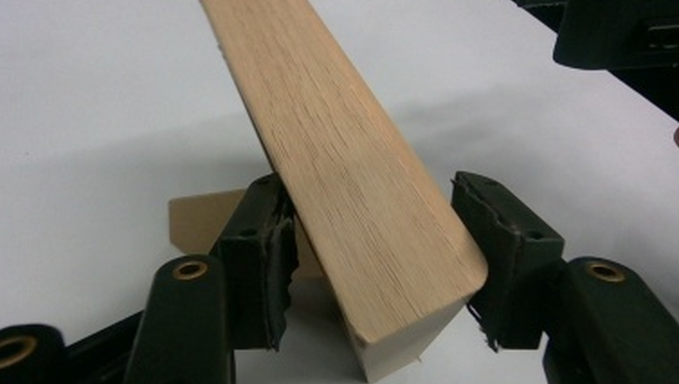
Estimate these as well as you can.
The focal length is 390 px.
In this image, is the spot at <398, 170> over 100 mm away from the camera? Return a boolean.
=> false
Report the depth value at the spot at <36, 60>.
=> Looks like 226 mm.
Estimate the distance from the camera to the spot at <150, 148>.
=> Depth: 211 mm.
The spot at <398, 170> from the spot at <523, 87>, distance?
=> The distance is about 354 mm.
